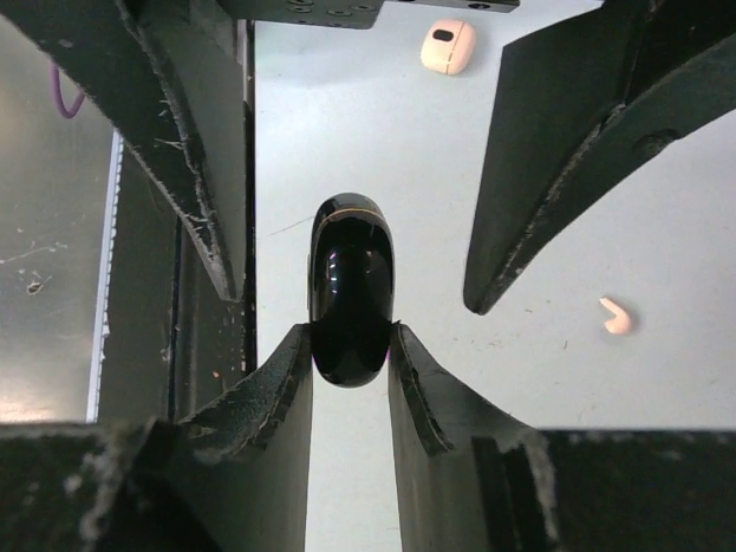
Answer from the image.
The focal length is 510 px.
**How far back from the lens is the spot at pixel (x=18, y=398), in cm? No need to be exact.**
40 centimeters, roughly.

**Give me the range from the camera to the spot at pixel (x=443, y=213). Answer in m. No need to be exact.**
That's 0.44 meters.

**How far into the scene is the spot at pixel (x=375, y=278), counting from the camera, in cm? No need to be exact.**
13 centimeters from the camera.

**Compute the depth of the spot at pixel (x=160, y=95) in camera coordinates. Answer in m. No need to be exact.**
0.09 meters from the camera.

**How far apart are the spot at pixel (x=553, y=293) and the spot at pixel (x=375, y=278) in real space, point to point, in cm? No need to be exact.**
I get 31 centimeters.

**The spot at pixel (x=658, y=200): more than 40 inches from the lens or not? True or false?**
False

